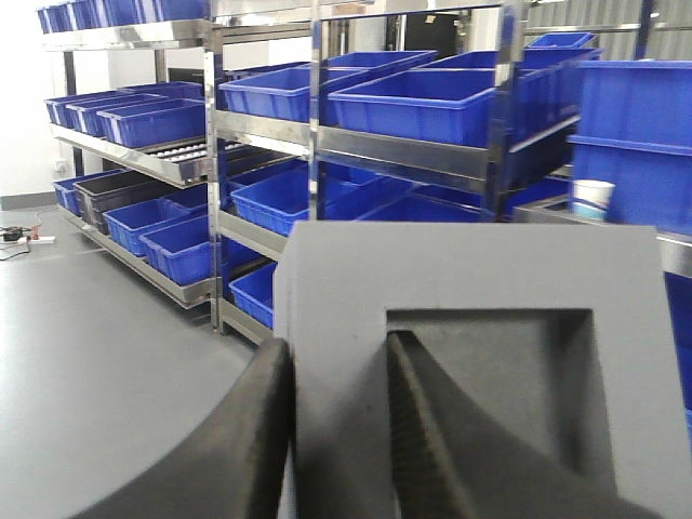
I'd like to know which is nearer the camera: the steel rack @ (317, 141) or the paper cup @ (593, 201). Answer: The paper cup
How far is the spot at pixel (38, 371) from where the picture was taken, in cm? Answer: Approx. 206.9cm
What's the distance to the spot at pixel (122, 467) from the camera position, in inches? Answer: Approx. 62.8in
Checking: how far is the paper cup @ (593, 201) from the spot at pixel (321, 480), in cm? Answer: Approx. 110.5cm
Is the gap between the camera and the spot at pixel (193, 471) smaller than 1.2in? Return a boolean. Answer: False
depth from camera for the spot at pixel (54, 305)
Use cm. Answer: Approx. 262.3cm
